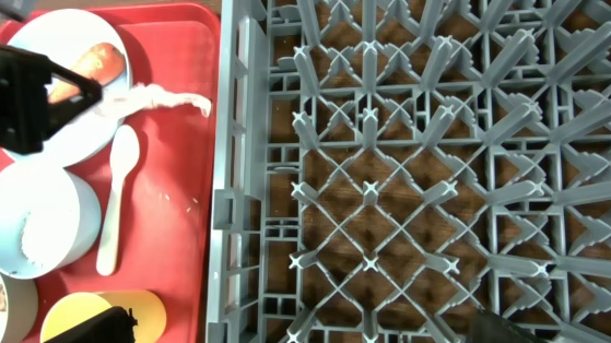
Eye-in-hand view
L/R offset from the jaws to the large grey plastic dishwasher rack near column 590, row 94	243 mm right
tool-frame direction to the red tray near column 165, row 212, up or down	down
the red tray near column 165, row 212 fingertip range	308 mm
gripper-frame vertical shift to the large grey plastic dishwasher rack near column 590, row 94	26 mm up
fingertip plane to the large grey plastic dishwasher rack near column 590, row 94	234 mm
